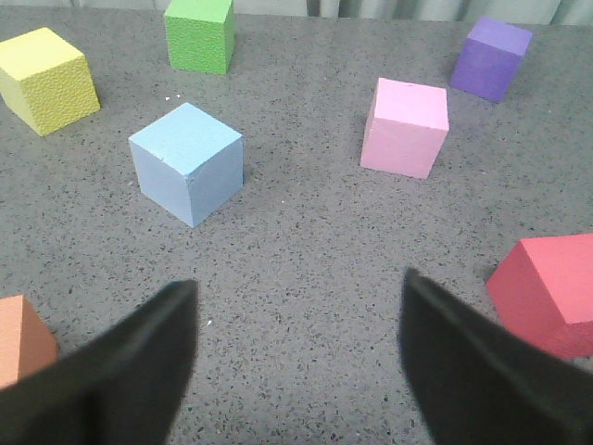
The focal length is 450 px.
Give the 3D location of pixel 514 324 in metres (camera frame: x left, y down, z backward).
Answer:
(-0.149, 0.084, -0.315)

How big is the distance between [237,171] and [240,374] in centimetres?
15.8

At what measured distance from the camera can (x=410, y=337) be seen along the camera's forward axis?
0.11 metres

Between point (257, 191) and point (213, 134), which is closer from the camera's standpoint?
point (213, 134)

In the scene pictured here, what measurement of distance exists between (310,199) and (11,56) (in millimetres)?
280

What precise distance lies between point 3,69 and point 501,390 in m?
0.43

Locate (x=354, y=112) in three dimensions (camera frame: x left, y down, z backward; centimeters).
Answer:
(-6.0, -9.3, -47.6)

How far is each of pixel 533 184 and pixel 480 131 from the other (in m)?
0.08

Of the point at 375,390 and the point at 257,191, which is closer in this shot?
the point at 375,390

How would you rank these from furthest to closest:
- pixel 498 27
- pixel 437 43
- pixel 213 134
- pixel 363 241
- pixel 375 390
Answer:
pixel 437 43 > pixel 498 27 > pixel 363 241 > pixel 213 134 > pixel 375 390

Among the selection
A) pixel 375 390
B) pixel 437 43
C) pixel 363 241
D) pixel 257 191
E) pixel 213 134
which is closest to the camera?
pixel 375 390

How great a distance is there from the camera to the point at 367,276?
0.34m

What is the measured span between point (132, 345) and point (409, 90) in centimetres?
37.3

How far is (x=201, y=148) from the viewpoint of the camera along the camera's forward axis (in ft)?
1.09

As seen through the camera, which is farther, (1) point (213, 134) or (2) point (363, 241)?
(2) point (363, 241)

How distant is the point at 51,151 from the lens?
0.40 metres

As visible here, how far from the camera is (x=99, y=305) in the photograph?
311 millimetres

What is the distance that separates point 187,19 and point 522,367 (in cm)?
45.7

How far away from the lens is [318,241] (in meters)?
0.36

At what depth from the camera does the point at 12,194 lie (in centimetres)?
36.6

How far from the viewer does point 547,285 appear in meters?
0.28

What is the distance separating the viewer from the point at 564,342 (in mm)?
290

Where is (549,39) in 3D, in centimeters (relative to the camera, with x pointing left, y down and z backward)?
(-34.2, -22.0, -62.0)
